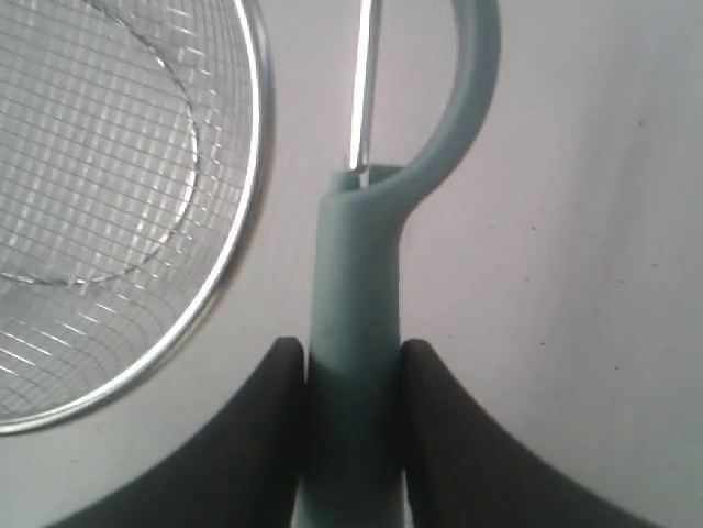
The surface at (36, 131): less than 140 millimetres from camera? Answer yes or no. No.
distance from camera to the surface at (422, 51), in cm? 21 centimetres.
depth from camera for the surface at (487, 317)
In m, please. 0.21 metres.
